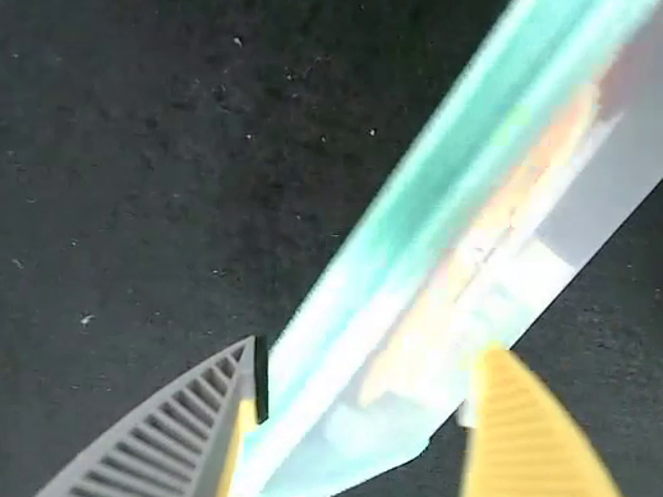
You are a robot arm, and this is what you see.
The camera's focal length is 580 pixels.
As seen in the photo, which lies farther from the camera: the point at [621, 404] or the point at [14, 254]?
the point at [14, 254]

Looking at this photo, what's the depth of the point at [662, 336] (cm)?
23.0 cm

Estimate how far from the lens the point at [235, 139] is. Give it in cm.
25.0 cm

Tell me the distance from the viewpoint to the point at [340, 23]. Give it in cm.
22.2 cm

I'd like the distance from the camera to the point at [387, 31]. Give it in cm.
21.9 cm

